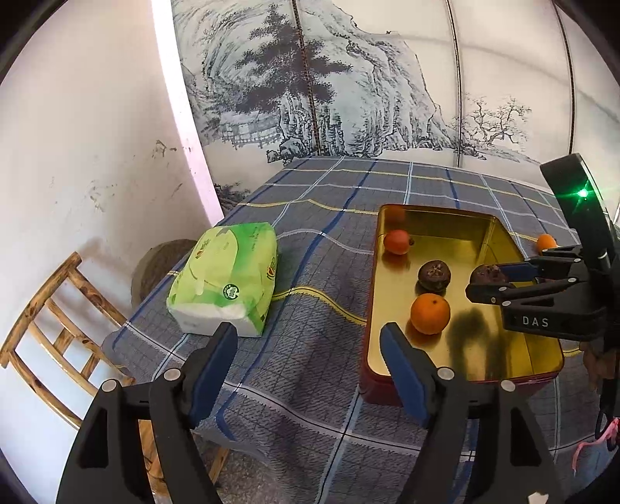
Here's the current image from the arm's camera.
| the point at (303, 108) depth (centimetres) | 68 |
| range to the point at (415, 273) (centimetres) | 26 |
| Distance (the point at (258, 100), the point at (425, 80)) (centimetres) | 57 |
